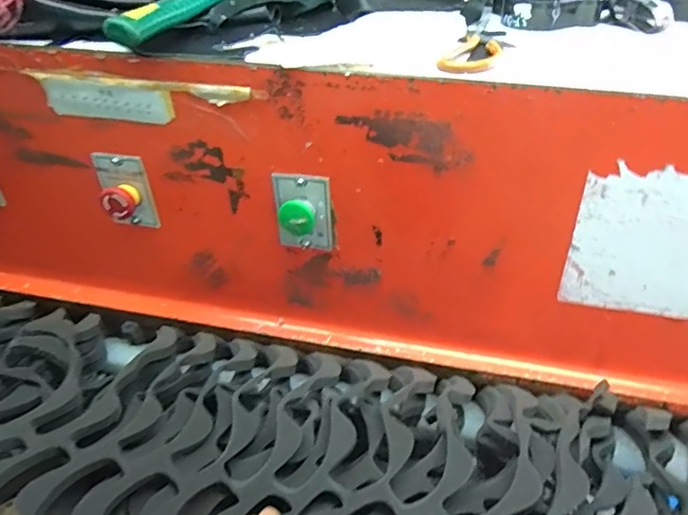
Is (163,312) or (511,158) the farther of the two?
(163,312)

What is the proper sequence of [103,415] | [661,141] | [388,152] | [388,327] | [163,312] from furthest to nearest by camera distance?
[163,312] > [388,327] > [103,415] > [388,152] > [661,141]

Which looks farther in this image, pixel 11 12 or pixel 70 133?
pixel 70 133

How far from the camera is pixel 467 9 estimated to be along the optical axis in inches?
25.27

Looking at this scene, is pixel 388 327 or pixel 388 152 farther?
pixel 388 327

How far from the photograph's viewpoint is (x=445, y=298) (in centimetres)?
59.7

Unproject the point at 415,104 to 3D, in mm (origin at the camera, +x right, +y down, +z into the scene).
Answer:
(66, -138, 473)

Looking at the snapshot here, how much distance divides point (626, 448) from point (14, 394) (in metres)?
0.682

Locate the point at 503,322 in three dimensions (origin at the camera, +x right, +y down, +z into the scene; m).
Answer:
(0.182, 0.073, 0.591)

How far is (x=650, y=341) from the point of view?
21.59 inches

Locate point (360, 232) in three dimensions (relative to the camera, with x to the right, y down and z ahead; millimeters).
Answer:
(20, -27, 576)

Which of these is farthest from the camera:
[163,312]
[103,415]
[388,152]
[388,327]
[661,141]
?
[163,312]

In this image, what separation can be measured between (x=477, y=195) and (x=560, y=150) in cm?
8.6

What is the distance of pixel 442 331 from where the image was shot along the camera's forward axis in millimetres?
626

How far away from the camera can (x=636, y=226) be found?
1.583 ft

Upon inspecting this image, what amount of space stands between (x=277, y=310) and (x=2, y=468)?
1.020 ft

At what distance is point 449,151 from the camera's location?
489 millimetres

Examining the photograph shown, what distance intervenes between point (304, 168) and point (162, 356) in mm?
300

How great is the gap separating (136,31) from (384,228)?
11.58 inches

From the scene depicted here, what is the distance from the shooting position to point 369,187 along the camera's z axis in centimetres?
53.9

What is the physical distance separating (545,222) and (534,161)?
6.8 centimetres

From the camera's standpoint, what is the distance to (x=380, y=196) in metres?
0.543

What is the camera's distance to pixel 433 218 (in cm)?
54.0
